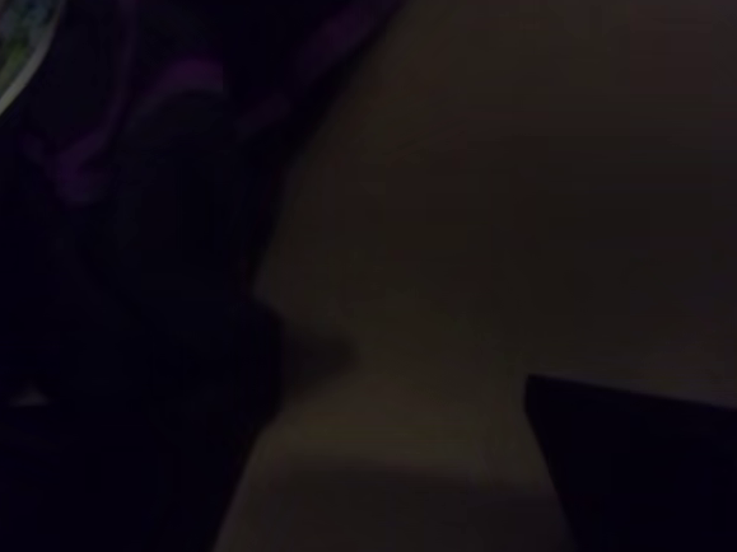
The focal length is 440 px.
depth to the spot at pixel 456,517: 6.4 inches
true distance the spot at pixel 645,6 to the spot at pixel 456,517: 10.1 inches
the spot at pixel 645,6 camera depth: 6.1 inches
